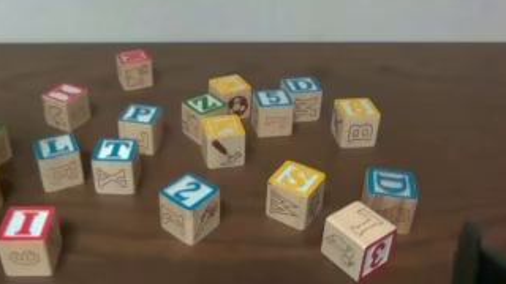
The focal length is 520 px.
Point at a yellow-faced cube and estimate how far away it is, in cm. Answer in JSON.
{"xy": [294, 199], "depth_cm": 33.8}
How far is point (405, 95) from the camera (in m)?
0.508
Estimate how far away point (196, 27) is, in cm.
62.1
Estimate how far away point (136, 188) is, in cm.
38.7
